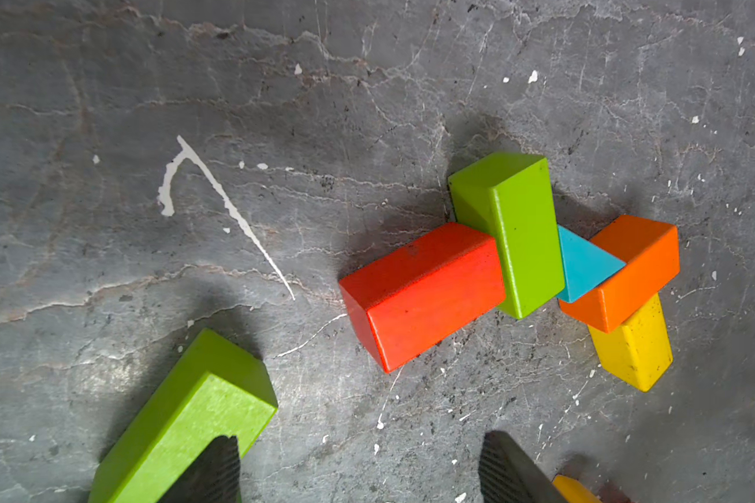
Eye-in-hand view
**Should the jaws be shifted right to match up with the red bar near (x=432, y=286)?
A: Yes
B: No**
A

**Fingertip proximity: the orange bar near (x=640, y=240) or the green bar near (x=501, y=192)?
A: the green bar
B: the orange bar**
A

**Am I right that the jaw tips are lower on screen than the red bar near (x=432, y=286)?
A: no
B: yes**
B

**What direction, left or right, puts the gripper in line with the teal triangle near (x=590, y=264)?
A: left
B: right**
B

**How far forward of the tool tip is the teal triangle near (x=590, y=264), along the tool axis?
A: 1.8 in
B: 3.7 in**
B

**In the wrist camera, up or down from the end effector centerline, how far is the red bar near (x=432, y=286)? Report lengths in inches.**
Up: 0.4 in

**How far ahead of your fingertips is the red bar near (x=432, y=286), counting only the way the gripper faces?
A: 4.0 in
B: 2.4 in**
B

